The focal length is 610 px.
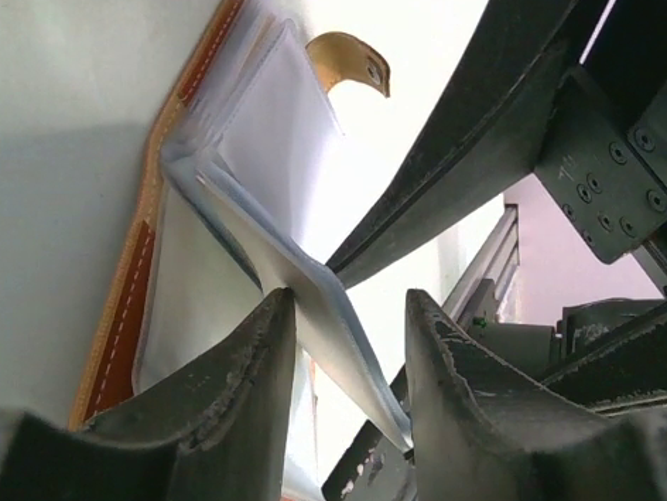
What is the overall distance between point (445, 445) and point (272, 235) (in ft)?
0.249

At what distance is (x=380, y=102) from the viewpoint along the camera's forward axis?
303 mm

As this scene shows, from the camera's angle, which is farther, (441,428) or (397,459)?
(397,459)

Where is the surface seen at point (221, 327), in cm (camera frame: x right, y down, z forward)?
(-3.3, 2.3, 18.2)

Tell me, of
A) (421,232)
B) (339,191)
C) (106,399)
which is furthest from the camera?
(339,191)

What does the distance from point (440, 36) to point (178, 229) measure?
0.307 meters

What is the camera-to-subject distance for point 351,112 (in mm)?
271

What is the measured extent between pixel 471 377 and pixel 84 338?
0.292ft

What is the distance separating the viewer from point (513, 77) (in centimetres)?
13.1

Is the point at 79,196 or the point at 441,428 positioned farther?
the point at 79,196

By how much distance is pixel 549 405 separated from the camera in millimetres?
77

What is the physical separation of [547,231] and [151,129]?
0.648 metres

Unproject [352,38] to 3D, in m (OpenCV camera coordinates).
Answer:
(0.007, -0.082, 0.233)

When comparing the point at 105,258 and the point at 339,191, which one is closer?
the point at 105,258

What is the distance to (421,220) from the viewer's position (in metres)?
0.168

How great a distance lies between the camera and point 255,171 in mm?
168

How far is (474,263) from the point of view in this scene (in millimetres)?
512

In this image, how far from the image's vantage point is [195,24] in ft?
0.557

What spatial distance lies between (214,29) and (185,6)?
10mm

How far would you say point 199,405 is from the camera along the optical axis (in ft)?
0.264

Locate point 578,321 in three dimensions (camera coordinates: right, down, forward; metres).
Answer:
(0.171, 0.050, 0.419)

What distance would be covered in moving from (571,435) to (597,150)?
4.25 inches

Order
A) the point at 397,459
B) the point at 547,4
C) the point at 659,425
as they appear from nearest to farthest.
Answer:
the point at 659,425, the point at 547,4, the point at 397,459
